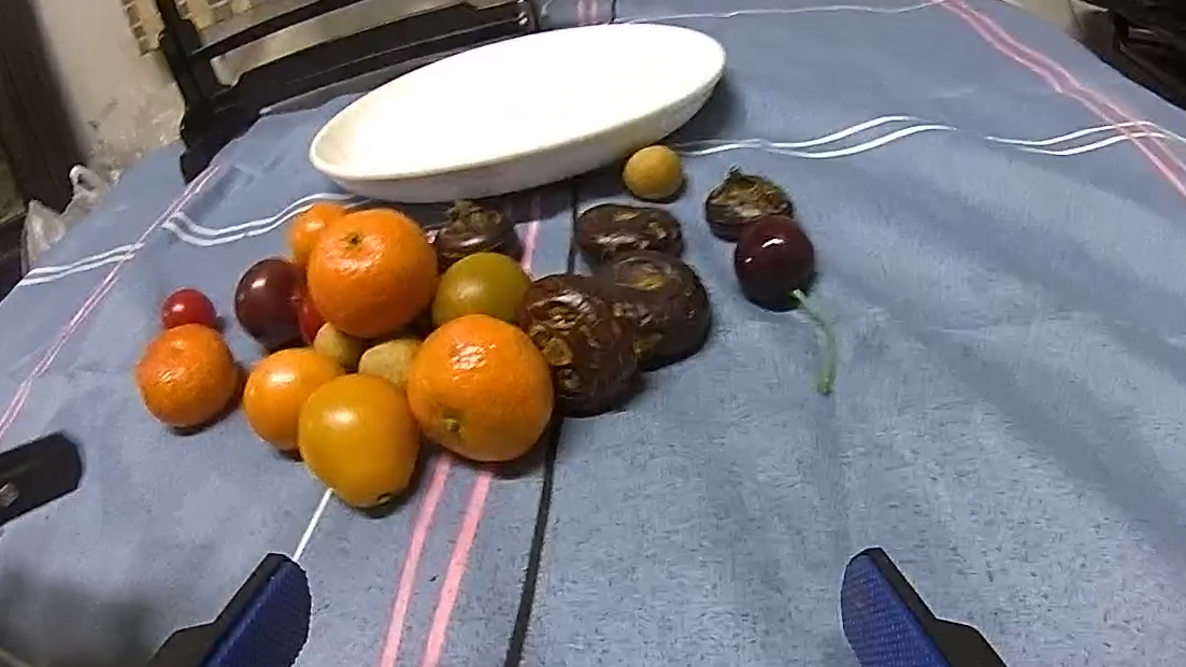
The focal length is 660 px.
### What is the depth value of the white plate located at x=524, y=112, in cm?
40.9 cm

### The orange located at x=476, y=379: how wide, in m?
0.042 m

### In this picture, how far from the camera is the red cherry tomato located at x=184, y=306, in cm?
28.1 cm

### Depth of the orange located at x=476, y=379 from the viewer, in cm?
17.7 cm

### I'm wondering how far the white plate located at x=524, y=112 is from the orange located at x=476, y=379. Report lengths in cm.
28.9 cm

